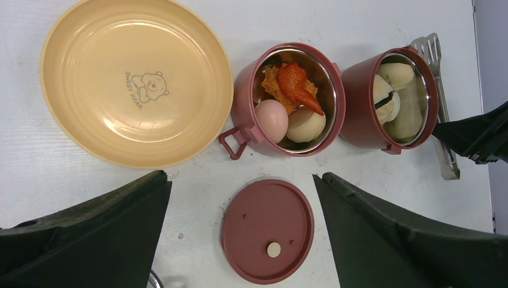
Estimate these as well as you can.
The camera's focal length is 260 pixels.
> To drag the pinkish egg @ (270,110) across to the maroon lid, does it go up or down in the image? Return JSON.
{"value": "down"}
> Quick one: the white egg @ (307,122) wider than 10 centimeters? Return JSON.
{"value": false}
> To be placed on the maroon lid, does the white egg @ (307,122) have to go down or up in the frame? Return JSON.
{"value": "down"}
